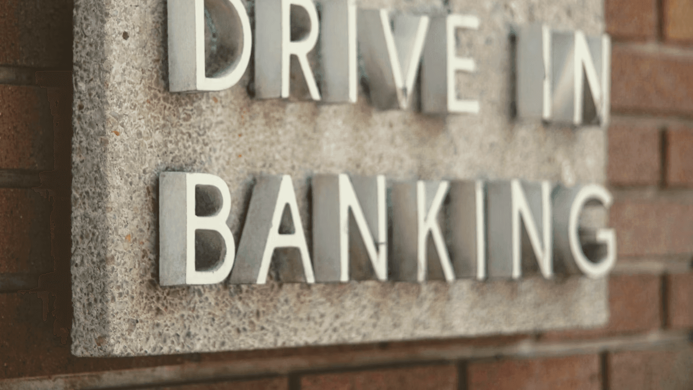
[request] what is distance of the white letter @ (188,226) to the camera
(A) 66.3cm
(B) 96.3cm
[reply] (B)
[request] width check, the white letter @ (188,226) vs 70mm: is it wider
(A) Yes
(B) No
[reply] (B)
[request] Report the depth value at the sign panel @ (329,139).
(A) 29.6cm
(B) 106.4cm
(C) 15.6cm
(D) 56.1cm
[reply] (B)
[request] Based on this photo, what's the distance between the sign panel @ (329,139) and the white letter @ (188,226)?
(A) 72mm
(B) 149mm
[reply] (B)
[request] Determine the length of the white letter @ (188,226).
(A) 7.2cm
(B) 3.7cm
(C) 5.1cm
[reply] (A)
